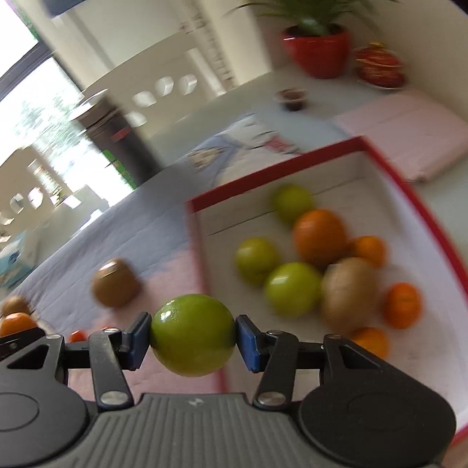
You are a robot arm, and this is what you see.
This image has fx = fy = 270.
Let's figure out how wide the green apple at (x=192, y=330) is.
4.0 cm

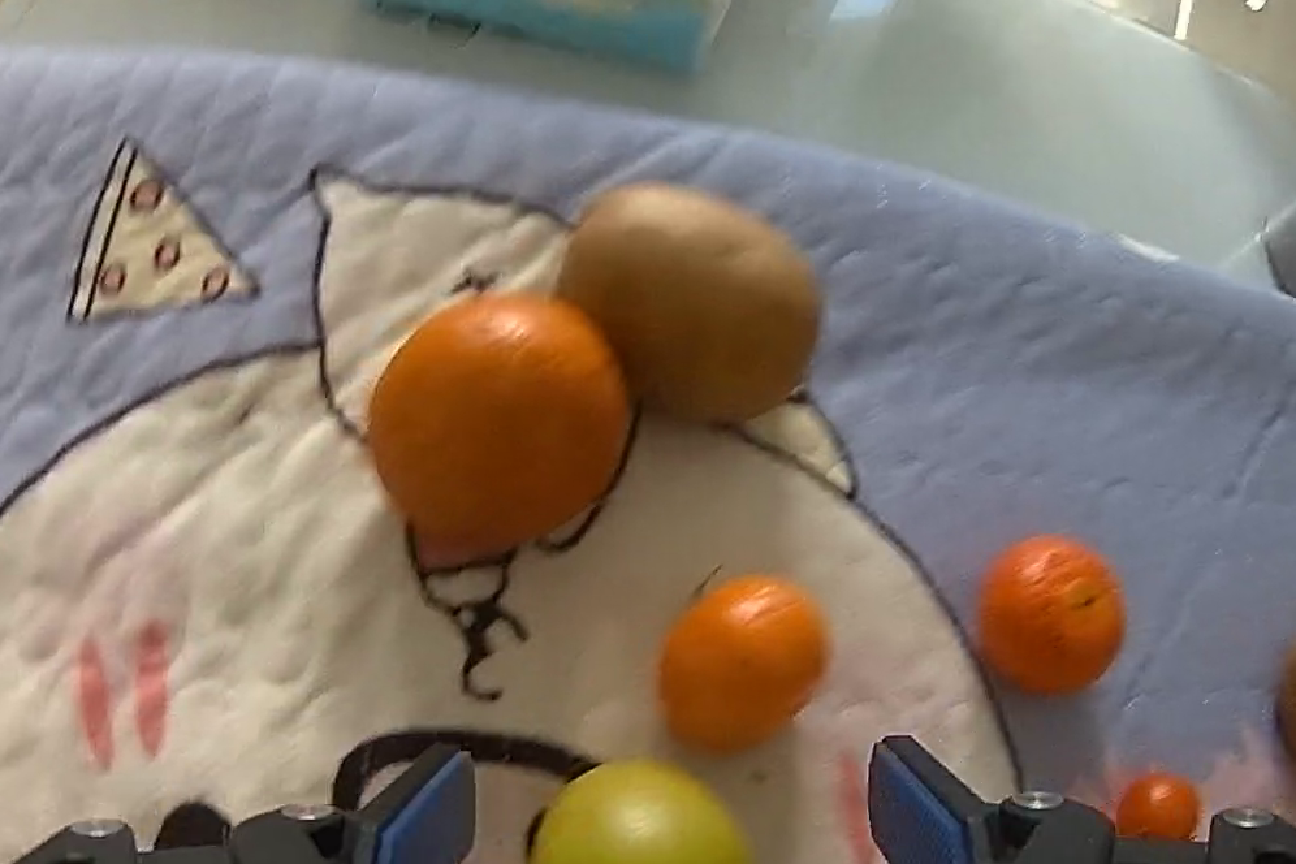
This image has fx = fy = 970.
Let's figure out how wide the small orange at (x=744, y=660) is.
4.2 cm

